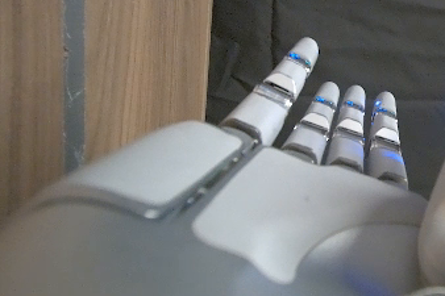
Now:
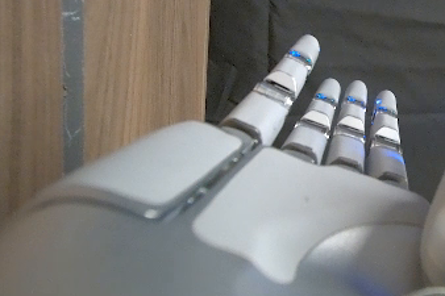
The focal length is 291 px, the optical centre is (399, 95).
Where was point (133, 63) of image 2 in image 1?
[135, 31]
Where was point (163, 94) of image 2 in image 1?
[165, 64]
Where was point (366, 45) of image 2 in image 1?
[370, 28]
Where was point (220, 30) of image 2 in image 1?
[224, 6]
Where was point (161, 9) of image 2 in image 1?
out of view
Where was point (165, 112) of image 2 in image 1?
[166, 83]
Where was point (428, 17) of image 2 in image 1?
[434, 3]
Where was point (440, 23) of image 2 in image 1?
out of view
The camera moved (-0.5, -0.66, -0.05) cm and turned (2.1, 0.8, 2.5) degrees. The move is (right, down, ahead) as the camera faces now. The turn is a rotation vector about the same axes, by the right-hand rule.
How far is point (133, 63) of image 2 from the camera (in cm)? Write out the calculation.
Same point in image 1: (135, 31)
Lens distortion: small, but non-square pixels can throw off triangulation
Estimated depth ≈ 25.4 cm
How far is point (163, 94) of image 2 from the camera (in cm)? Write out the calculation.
Same point in image 1: (165, 64)
Lens distortion: small
Without the rotation = (165, 64) rotated by (-2.1, -0.8, -2.5) degrees = (158, 85)
Parallax in y = 85 - 94 = -9 px, too small to triangulate
Estimated depth ≈ 30.7 cm
